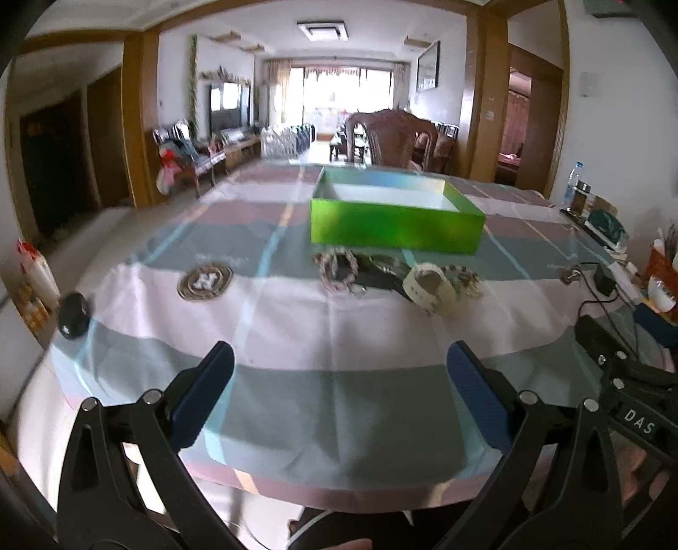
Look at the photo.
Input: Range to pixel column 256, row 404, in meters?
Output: Around 0.184 meters.
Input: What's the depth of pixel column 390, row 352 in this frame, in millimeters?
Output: The camera is 239 millimeters from pixel column 390, row 352.
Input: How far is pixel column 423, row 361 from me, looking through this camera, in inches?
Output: Maybe 9.0 inches.
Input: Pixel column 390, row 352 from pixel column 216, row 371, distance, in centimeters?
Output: 18.4 centimeters or so.
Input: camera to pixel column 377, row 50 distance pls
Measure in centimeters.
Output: I'd say 399.5 centimeters.
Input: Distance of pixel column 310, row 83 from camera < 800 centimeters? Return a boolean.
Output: True
